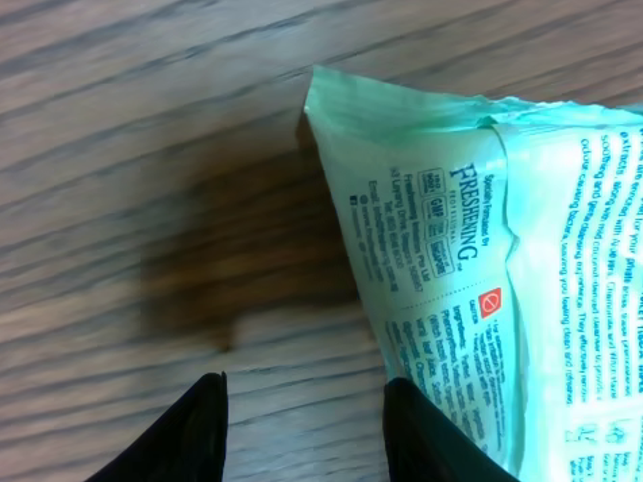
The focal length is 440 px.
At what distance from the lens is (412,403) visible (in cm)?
7.8

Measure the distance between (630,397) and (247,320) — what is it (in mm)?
101

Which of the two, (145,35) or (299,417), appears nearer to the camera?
(145,35)

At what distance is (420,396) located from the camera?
0.265ft

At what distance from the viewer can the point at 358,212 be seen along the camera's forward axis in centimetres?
9.9

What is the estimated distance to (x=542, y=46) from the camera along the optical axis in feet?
0.332

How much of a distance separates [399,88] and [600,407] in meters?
0.096

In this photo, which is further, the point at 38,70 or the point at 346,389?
the point at 346,389

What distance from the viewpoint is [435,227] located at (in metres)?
0.098

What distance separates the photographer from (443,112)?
9.8 centimetres

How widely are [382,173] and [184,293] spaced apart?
55mm

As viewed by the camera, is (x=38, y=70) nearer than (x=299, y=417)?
Yes

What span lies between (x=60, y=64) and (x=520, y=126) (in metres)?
0.100

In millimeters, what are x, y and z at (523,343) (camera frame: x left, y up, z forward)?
(-50, -25, 109)

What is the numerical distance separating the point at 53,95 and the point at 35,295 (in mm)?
46

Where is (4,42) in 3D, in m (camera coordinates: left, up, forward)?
(0.066, 0.042, 0.089)

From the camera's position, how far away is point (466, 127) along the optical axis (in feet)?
0.317

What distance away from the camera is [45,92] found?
92 millimetres

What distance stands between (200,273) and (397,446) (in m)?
0.057

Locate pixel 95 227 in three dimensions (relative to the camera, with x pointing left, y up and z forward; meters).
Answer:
(0.052, 0.003, 0.099)

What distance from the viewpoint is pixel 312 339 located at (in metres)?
0.111
